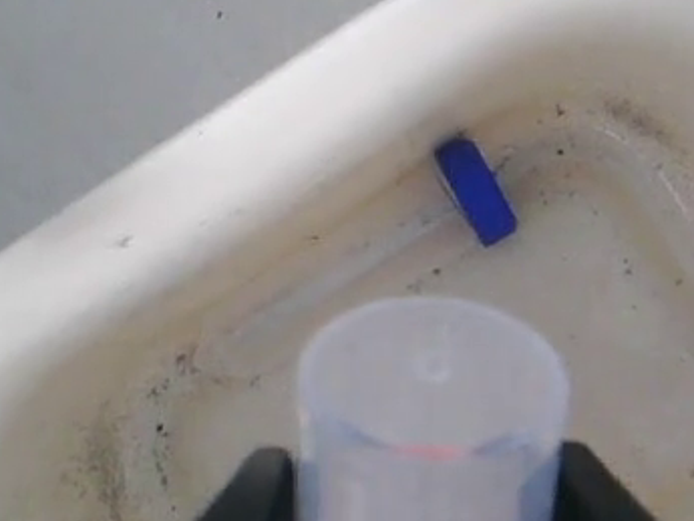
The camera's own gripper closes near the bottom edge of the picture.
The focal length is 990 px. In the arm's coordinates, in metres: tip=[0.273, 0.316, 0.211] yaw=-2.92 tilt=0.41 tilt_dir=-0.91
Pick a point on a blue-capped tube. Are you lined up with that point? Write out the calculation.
Blue-capped tube: at (469, 192)
Going straight down, the gripper lands at: (416, 518)
Gap right in the image ≈ -0.016 m (as if seen from straight overhead; perspective puts the point's pixel right of the landing spot)
Gap up in the image ≈ 0.055 m
Image right, in the arm's axes = (cos(yaw), sin(yaw)) = (cos(-2.92), sin(-2.92)) = (-0.976, -0.220)
Image up, in the arm's axes = (-sin(yaw), cos(yaw)) = (0.220, -0.976)
Move = gap right · image right + gap up · image up = -0.016 · (-0.976, -0.220) + 0.055 · (0.220, -0.976) = (0.028, -0.050) m
Target = tip + move = (0.273, 0.316) + (0.028, -0.050) = (0.301, 0.266) m
Length of the move = √(0.028² + (-0.050)²) = 0.057 m
Lined up (within 0.02 m)? 0.057 ≥ 0.02, so no
